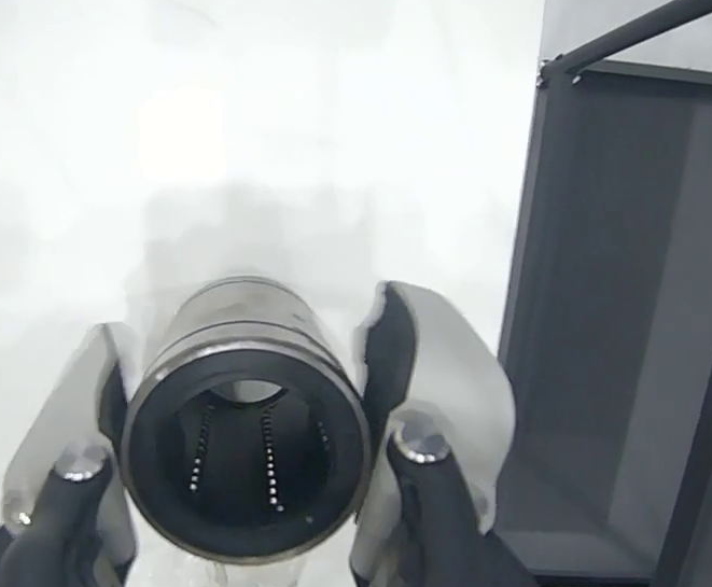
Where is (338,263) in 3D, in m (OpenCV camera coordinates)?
(-0.006, -0.009, 0.160)

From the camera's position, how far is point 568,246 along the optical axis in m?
0.83

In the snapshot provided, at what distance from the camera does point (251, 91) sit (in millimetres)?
146

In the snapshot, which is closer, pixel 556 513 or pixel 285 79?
pixel 285 79

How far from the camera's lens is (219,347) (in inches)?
3.54

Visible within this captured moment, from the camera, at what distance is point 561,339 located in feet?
2.80

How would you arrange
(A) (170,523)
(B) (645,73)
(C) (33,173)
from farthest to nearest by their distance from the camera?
(B) (645,73) → (C) (33,173) → (A) (170,523)

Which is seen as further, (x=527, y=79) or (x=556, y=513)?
(x=556, y=513)

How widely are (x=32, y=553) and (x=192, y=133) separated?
4.58 inches

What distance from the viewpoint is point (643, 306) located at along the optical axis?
863 millimetres

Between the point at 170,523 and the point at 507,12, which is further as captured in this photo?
the point at 507,12

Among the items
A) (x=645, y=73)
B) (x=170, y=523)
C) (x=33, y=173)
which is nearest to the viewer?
(x=170, y=523)

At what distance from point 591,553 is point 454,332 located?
3.269 ft

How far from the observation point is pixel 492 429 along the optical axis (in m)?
0.10

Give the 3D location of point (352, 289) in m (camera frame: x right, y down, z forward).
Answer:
(-0.002, -0.001, 0.162)

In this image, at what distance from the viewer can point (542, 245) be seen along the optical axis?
0.83 meters

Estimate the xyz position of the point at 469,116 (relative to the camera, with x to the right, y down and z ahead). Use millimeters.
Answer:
(32, -51, 158)

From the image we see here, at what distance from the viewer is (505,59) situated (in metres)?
0.16

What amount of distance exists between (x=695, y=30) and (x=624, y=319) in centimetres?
45.6

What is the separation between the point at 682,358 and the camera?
2.913ft

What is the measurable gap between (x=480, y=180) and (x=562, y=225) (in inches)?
28.30

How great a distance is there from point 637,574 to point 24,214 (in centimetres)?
111.6

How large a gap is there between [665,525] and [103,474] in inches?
42.94
